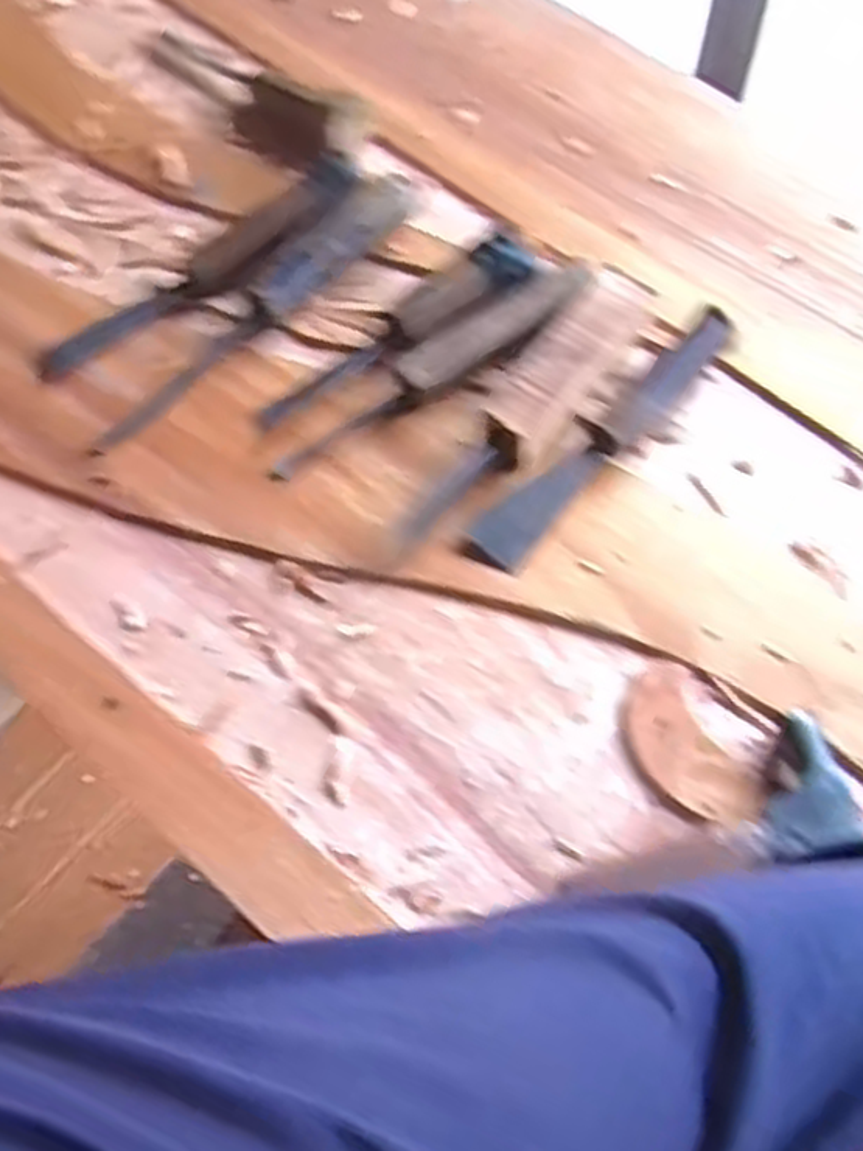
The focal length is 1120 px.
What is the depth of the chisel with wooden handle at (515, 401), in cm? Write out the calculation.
Opposite edges: (630, 283), (395, 568)
Actual size ≈ 20.6 cm
Size in pixels = √((630 - 395)² + (568 - 283)²) = 369 px
Depth = focal length · actual size / size in pixels = 1120 · 20.6 / 369 = 62.5 cm
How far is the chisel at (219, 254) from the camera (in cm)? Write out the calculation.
Opposite edges: (50, 381), (354, 163)
Actual size ≈ 22.3 cm
Size in pixels = √((354 - 50)² + (381 - 163)²) = 374 px
Depth = focal length · actual size / size in pixels = 1120 · 22.3 / 374 = 66.8 cm
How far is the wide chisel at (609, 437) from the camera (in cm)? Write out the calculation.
Opposite edges: (479, 561), (725, 314)
Actual size ≈ 19.3 cm
Size in pixels = √((725 - 479)² + (561 - 314)²) = 349 px
Depth = focal length · actual size / size in pixels = 1120 · 19.3 / 349 = 61.9 cm
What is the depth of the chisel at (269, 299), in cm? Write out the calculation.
Opposite edges: (101, 454), (408, 181)
Actual size ≈ 23.9 cm
Size in pixels = √((408 - 101)² + (454 - 181)²) = 411 px
Depth = focal length · actual size / size in pixels = 1120 · 23.9 / 411 = 65.1 cm
